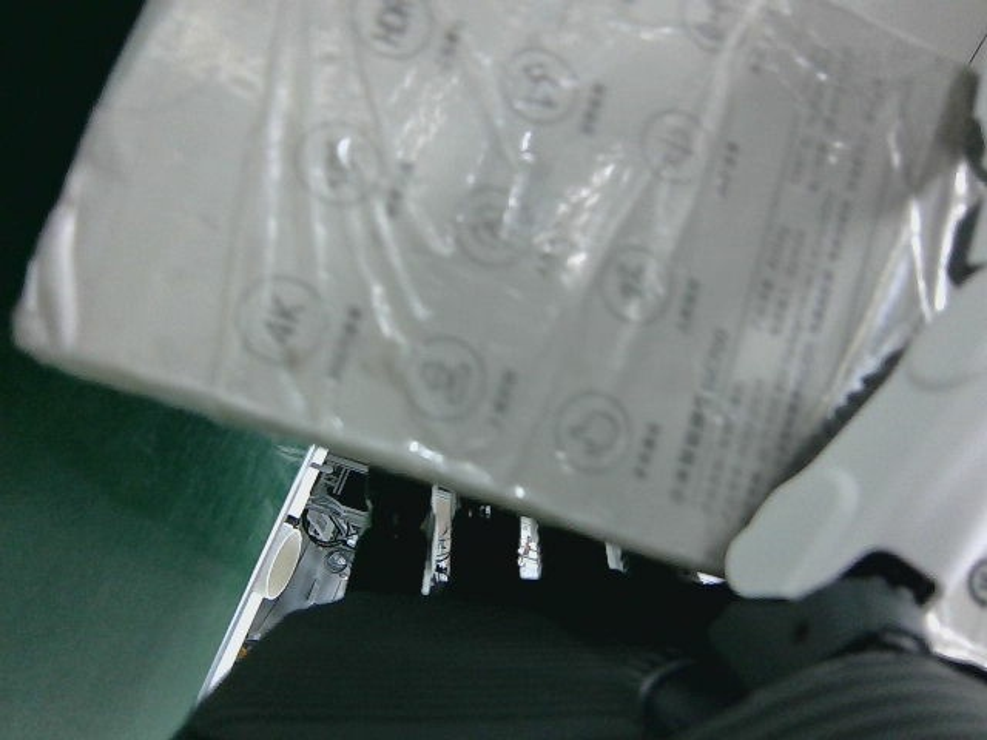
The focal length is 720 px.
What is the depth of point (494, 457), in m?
0.09
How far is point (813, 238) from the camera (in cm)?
9.2
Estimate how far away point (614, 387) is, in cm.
8.9
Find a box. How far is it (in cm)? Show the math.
Pixel: (509, 262)
Endpoints: (110, 78), (891, 324)
Span in pixels = √((891 − 110)² + (324 − 78)²) = 819 px
Physical span ≈ 10.3 cm
Depth = focal length × physical span ÷ span in pixels = 720 × 10.3 ÷ 819 = 9.1 cm
